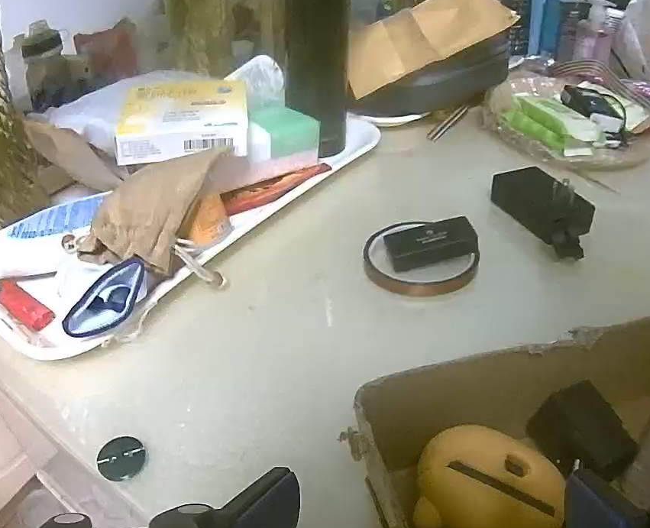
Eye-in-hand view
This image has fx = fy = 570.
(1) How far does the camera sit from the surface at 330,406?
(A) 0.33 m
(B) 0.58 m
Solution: (A) 0.33 m
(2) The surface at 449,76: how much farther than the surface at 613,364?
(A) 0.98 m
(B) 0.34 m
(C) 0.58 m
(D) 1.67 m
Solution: (B) 0.34 m
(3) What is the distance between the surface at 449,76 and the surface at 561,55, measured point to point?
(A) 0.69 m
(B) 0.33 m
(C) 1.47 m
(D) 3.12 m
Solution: (B) 0.33 m
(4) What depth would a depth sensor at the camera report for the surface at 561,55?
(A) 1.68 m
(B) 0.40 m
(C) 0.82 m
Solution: (C) 0.82 m
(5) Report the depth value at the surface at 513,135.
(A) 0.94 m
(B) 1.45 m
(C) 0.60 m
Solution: (C) 0.60 m
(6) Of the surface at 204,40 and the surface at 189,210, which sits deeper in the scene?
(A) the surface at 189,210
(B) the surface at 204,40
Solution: (B) the surface at 204,40
